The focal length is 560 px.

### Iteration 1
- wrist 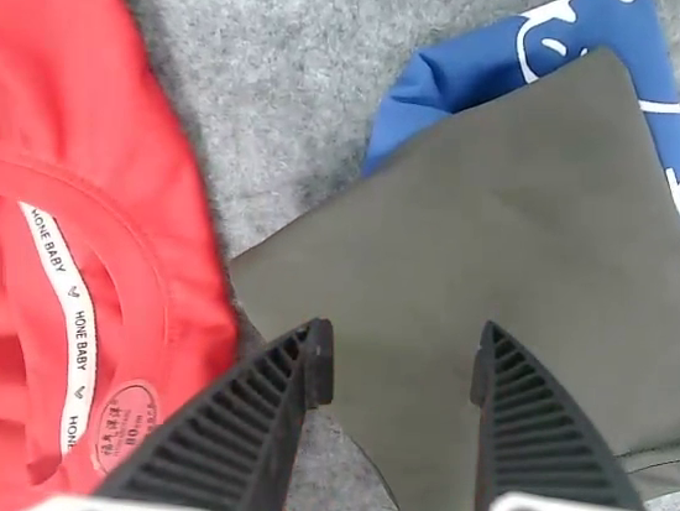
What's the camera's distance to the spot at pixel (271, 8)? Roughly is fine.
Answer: 8 inches.
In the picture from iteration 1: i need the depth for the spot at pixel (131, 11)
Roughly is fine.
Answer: 8 inches.

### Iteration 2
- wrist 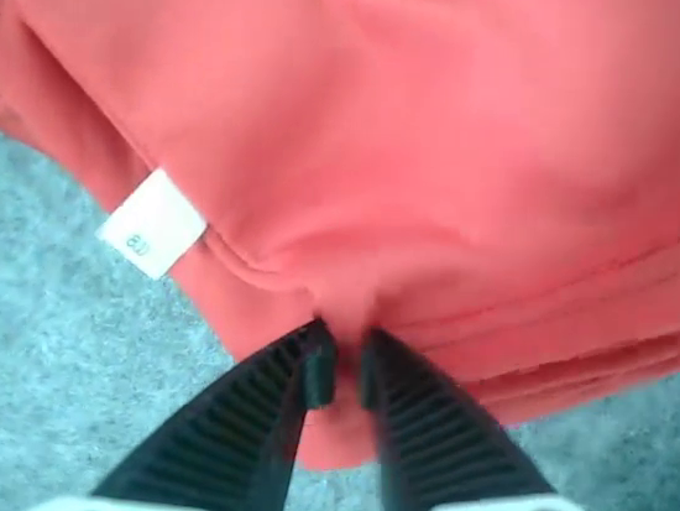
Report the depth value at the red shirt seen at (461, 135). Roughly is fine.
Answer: 5 inches.
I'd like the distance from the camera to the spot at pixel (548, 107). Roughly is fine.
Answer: 5 inches.
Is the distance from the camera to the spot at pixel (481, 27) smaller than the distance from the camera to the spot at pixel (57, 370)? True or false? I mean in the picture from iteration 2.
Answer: True.

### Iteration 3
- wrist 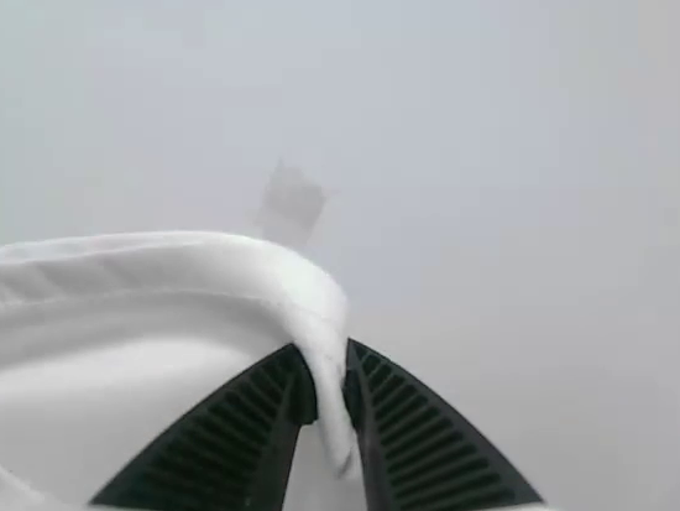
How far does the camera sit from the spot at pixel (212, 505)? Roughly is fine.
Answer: 3 inches.
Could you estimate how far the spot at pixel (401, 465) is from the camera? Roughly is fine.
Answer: 4 inches.
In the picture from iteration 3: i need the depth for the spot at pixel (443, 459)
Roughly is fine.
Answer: 4 inches.
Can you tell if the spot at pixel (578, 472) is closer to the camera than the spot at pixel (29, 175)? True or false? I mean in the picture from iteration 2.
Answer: False.
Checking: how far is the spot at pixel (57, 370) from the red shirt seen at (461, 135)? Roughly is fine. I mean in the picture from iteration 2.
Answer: 5 inches.
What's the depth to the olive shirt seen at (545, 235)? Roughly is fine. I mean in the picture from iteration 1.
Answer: 8 inches.
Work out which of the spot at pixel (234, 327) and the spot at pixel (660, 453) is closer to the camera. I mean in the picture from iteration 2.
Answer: The spot at pixel (234, 327).
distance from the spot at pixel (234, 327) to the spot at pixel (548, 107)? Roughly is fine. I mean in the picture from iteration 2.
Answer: 4 inches.
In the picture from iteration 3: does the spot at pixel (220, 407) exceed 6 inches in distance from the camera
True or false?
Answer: False.
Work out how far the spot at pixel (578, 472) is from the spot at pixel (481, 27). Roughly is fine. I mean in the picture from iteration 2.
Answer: 5 inches.
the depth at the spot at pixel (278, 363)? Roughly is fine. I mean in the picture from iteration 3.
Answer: 5 inches.
